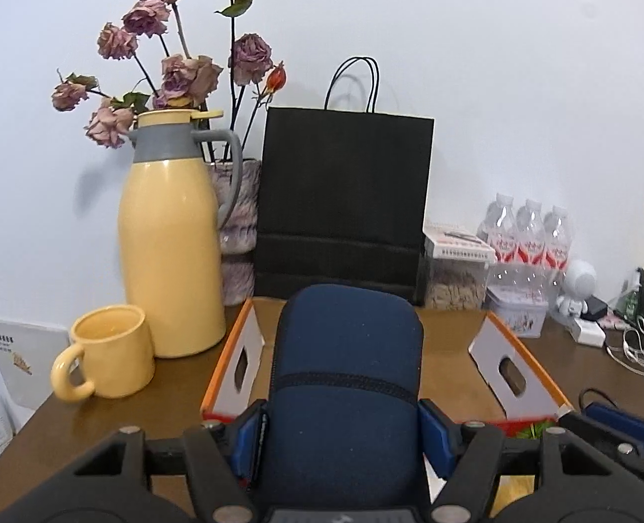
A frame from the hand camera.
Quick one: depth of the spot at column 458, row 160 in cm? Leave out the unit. 62.2
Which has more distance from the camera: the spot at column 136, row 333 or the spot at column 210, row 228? spot at column 210, row 228
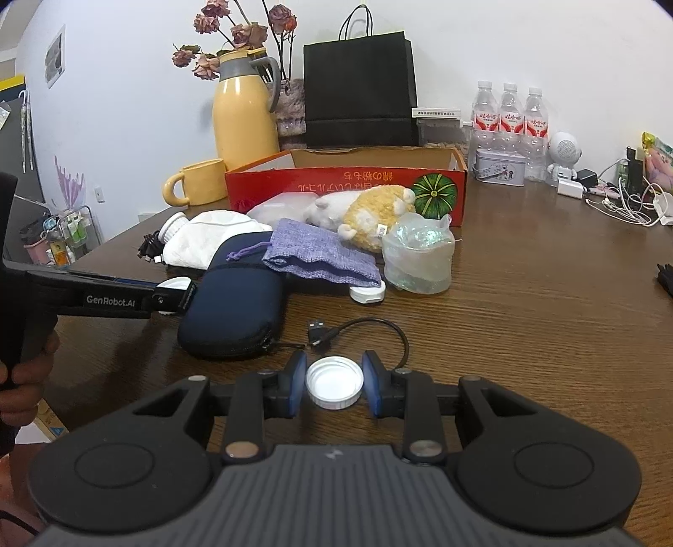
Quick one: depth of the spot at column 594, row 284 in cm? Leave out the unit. 22.9
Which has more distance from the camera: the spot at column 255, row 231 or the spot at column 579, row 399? spot at column 255, row 231
